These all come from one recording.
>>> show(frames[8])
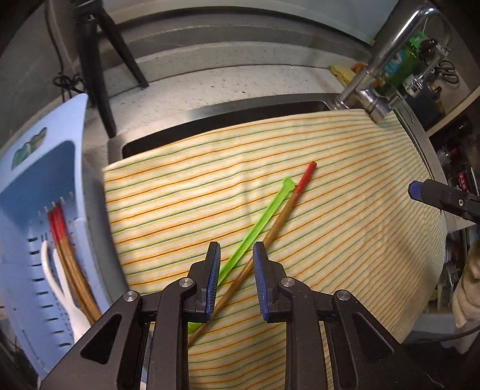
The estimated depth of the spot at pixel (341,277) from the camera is 15cm.
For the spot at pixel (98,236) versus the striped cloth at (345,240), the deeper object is the striped cloth at (345,240).
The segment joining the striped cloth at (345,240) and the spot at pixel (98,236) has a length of 22cm.
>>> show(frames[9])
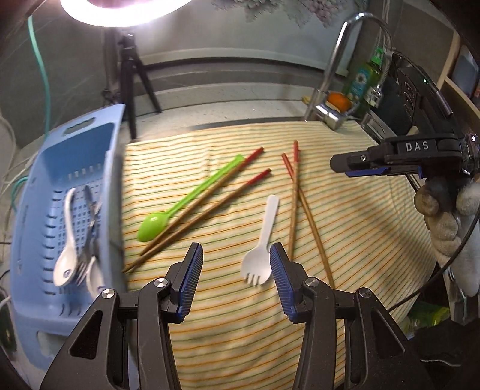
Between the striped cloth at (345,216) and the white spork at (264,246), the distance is 13cm.
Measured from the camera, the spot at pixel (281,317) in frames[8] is 6cm away.
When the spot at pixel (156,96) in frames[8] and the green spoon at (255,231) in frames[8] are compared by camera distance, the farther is the spot at pixel (156,96) in frames[8].
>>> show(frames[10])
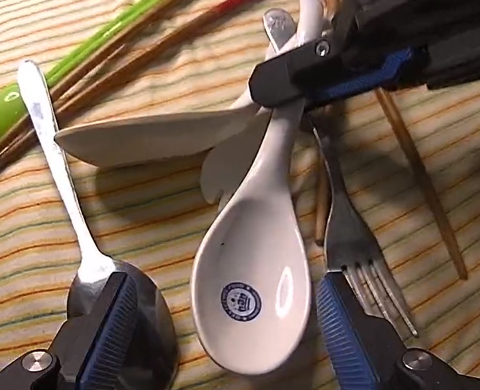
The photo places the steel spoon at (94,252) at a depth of 14cm.
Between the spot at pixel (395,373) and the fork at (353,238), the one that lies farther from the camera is the fork at (353,238).
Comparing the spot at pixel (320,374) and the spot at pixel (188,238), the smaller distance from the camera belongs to the spot at pixel (320,374).
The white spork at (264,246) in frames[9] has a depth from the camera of 19cm.
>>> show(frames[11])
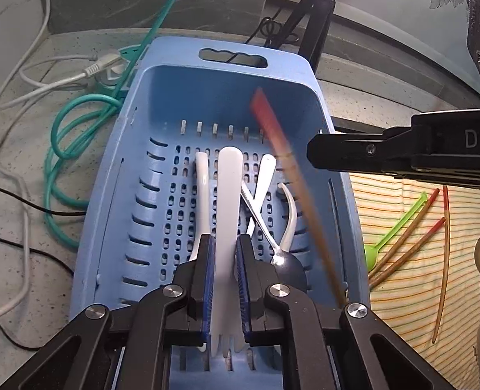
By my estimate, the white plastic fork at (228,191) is 13cm from the camera.
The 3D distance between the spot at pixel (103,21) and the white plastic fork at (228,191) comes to 36cm.
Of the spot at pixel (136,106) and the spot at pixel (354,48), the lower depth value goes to the spot at pixel (136,106).
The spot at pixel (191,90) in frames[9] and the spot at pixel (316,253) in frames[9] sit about 41cm from each other.
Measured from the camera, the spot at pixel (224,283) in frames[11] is 12cm away.
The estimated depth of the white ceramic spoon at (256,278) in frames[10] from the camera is 14cm.
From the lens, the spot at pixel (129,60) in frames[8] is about 16cm away.
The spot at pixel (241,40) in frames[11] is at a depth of 33cm.
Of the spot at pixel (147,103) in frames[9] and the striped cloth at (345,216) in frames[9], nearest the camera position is the striped cloth at (345,216) in frames[9].
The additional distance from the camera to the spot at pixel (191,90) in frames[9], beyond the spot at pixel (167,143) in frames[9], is 11cm.
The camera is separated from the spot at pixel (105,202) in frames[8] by 14cm.
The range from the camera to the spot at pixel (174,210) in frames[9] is 20cm.
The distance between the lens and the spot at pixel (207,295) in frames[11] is 8cm.
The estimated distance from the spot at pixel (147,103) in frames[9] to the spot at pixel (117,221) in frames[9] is 30cm.
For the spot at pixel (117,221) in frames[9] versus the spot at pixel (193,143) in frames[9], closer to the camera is the spot at pixel (117,221) in frames[9].
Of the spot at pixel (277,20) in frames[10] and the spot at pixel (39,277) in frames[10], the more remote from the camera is the spot at pixel (277,20) in frames[10].
